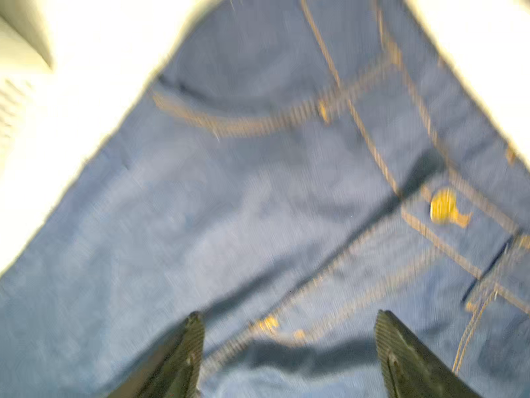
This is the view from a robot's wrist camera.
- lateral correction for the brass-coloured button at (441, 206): right
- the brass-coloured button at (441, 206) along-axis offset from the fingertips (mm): 87
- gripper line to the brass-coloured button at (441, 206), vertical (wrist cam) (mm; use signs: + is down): -7
